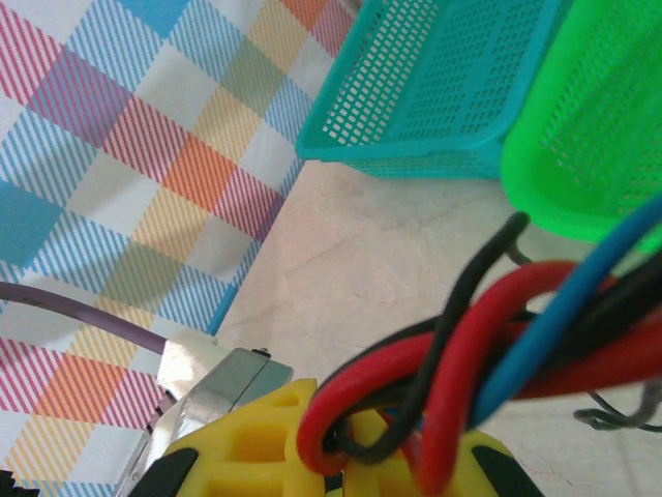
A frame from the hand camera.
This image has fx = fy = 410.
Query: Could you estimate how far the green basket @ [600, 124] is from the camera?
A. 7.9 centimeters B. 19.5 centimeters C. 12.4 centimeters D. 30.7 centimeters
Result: D.
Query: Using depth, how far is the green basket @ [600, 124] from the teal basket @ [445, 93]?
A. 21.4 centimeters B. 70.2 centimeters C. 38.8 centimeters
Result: A.
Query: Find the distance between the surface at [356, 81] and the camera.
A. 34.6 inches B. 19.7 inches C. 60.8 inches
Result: B.
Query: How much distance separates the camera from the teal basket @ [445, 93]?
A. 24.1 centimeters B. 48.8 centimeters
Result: B.
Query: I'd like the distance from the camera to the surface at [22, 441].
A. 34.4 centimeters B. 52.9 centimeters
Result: B.
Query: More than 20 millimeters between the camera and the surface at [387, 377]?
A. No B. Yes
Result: B.
